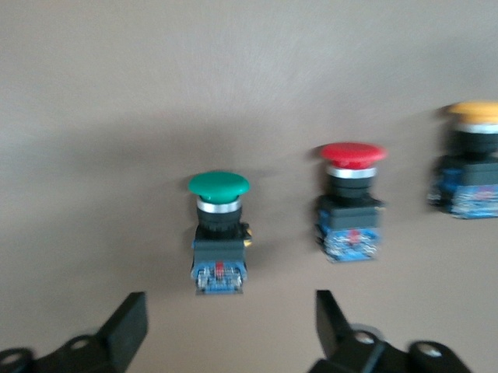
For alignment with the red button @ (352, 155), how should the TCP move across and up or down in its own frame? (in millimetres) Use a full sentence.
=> The sideways and vertical offset from the gripper's axis to the red button @ (352, 155) is 73 millimetres right and 76 millimetres up.
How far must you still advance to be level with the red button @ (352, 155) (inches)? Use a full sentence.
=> The along-axis distance from the fingertips to the red button @ (352, 155) works out to 1.1 inches.
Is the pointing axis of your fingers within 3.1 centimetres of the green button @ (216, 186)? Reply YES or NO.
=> NO
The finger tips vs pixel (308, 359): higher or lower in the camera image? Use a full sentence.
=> The finger tips are higher in the camera image.
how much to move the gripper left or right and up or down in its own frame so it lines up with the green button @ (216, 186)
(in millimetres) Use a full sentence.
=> To center the green button @ (216, 186) on the tool axis, the gripper moves 10 millimetres left and 58 millimetres up.
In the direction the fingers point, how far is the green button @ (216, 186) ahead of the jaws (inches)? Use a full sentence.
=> The green button @ (216, 186) lies ahead of the gripper tips, along the gripper axis, by 1.0 inches.
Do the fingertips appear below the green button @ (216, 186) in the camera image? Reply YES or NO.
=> YES.
